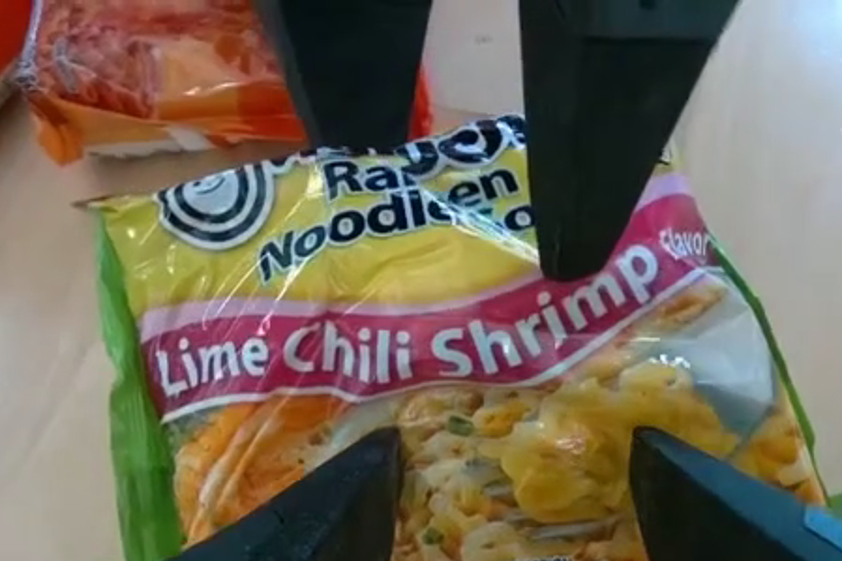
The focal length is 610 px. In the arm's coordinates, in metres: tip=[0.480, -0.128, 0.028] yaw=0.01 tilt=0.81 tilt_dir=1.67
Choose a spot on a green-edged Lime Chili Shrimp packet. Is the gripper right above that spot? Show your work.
Green-edged Lime Chili Shrimp packet: pixel (451, 376)
Spot straight below the gripper: (511, 458)
Gap right in the image ≈ -0.011 m
Gap up in the image ≈ 0.015 m
Image right, in the arm's axes = (cos(yaw), sin(yaw)) = (cos(0.01), sin(0.01)) = (1.000, 0.010)
Image up, in the arm's axes = (-sin(yaw), cos(yaw)) = (-0.010, 1.000)
Move = gap right × image right + gap up × image up = -0.011 × (1.000, 0.010) + 0.015 × (-0.010, 1.000) = (-0.011, 0.015) m
Target = tip + move = (0.480, -0.128) + (-0.011, 0.015) = (0.469, -0.113) m
Length of the move = √((-0.011)² + 0.015²) = 0.019 m
Lined up (within 0.02 m)? 0.019 < 0.02, so yes
